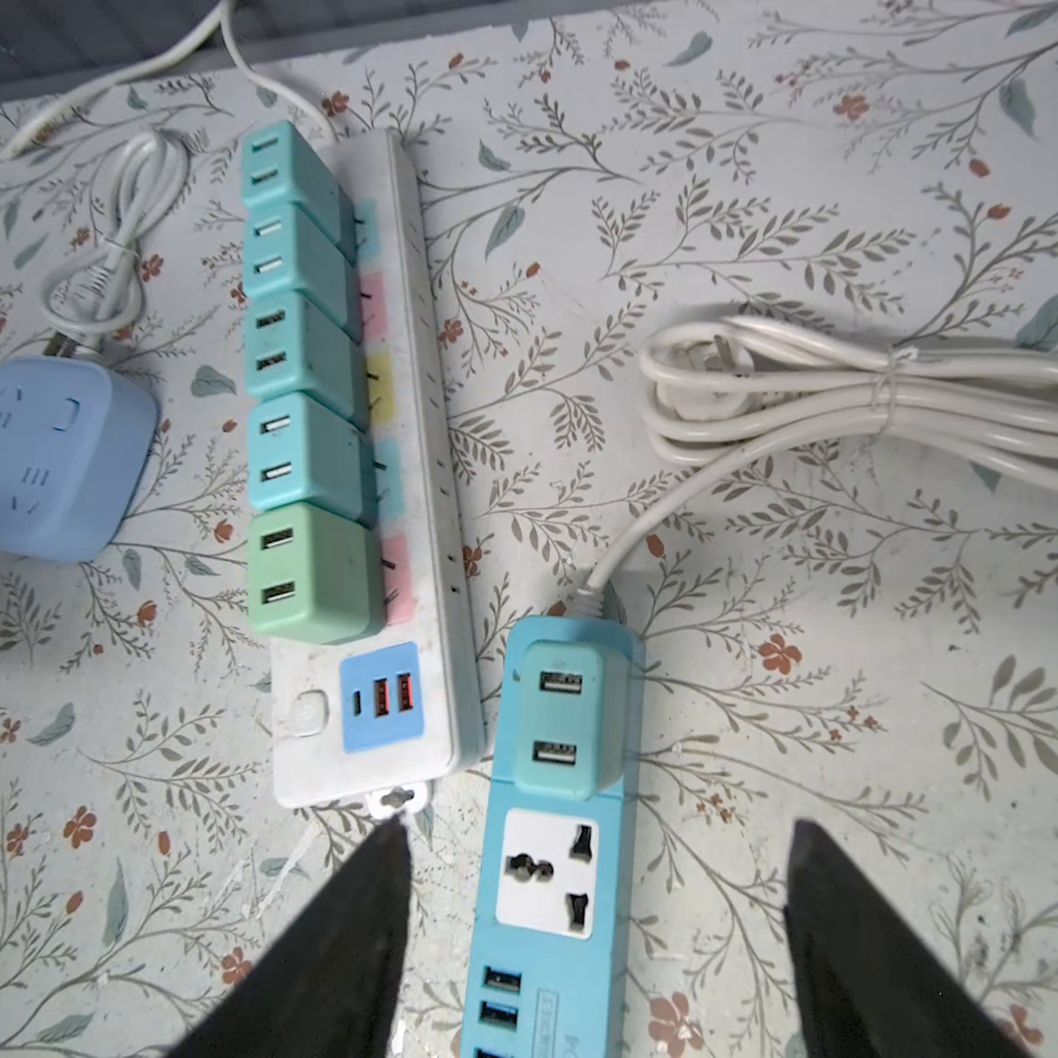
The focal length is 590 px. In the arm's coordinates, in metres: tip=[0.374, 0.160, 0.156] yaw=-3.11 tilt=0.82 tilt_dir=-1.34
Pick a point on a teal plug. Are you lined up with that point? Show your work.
Teal plug: at (566, 724)
Spot straight below the gripper: (672, 780)
Gap right in the picture ≈ -0.022 m
Gap up in the picture ≈ 0.020 m
Picture right, in the arm's axes = (cos(yaw), sin(yaw)) = (cos(-3.11), sin(-3.11)) = (-1.000, -0.032)
Picture up, in the arm's axes = (-sin(yaw), cos(yaw)) = (0.032, -1.000)
Move = gap right × picture right + gap up × picture up = -0.022 × (-1.000, -0.032) + 0.020 × (0.032, -1.000) = (0.023, -0.019) m
Target = tip + move = (0.374, 0.160) + (0.023, -0.019) = (0.397, 0.141) m
Distance to move = √(0.023² + (-0.019)²) = 0.030 m
Lined up (within 0.02 m)? 0.030 ≥ 0.02, so no
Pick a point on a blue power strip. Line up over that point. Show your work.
Blue power strip: at (562, 953)
Spot straight below the gripper: (672, 780)
Gap right in the picture ≈ -0.036 m
Gap up in the picture ≈ -0.047 m
Picture right, in the arm's axes = (cos(yaw), sin(yaw)) = (cos(-3.11), sin(-3.11)) = (-1.000, -0.032)
Picture up, in the arm's axes = (-sin(yaw), cos(yaw)) = (0.032, -1.000)
Move = gap right × picture right + gap up × picture up = -0.036 × (-1.000, -0.032) + (-0.047) × (0.032, -1.000) = (0.034, 0.048) m
Target = tip + move = (0.374, 0.160) + (0.034, 0.048) = (0.408, 0.208) m
Distance to move = √(0.034² + 0.048²) = 0.059 m
Lined up before the move (within 0.02 m)? 0.059 ≥ 0.02, so no
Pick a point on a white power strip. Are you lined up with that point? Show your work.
White power strip: at (425, 367)
Spot straight below the gripper: (672, 780)
Gap right in the picture ≈ -0.104 m
Gap up in the picture ≈ 0.168 m
Picture right, in the arm's axes = (cos(yaw), sin(yaw)) = (cos(-3.11), sin(-3.11)) = (-1.000, -0.032)
Picture up, in the arm's axes = (-sin(yaw), cos(yaw)) = (0.032, -1.000)
Move = gap right × picture right + gap up × picture up = -0.104 × (-1.000, -0.032) + 0.168 × (0.032, -1.000) = (0.109, -0.165) m
Target = tip + move = (0.374, 0.160) + (0.109, -0.165) = (0.483, -0.005) m
Distance to move = √(0.109² + (-0.165)²) = 0.198 m
Lined up (within 0.02 m)? 0.198 ≥ 0.02, so no
